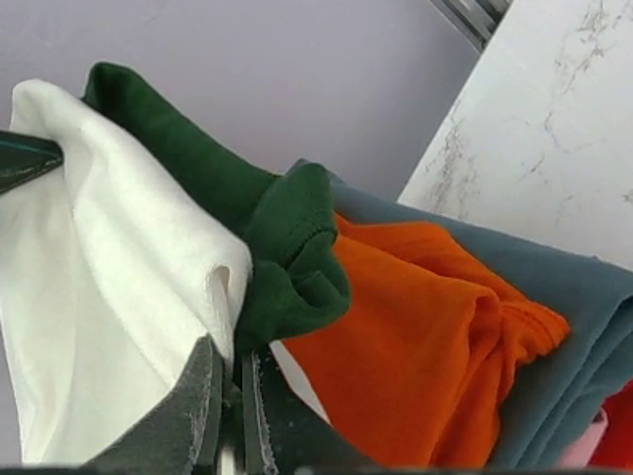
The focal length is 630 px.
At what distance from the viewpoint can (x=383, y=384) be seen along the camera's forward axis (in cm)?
21.8

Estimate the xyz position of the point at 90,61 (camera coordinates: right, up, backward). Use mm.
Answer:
(-154, 120, -413)

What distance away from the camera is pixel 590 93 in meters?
0.405

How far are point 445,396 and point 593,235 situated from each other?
188 millimetres

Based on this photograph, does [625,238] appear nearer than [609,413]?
No

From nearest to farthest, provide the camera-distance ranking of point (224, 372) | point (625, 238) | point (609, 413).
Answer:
point (224, 372), point (609, 413), point (625, 238)

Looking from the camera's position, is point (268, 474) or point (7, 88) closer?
point (268, 474)

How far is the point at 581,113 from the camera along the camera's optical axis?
0.400 m

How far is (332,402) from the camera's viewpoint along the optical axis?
0.225 meters

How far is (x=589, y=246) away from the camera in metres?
0.347

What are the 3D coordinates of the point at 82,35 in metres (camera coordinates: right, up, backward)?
(-0.157, 0.135, -0.407)

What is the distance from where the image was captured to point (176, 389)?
0.106 metres

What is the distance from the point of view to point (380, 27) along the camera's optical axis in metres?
0.521

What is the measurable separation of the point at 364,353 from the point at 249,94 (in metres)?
0.296

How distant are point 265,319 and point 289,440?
2.03 inches

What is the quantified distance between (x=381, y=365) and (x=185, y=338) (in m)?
0.097

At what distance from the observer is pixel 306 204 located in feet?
0.524

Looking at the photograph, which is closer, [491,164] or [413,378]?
[413,378]

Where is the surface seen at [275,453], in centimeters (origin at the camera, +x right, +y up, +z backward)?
(-0.5, -2.8, -8.0)

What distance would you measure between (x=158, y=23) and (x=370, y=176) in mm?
216

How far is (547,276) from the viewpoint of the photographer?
235 mm

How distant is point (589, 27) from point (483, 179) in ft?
0.389

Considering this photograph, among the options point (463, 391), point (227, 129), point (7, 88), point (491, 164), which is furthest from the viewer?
point (227, 129)
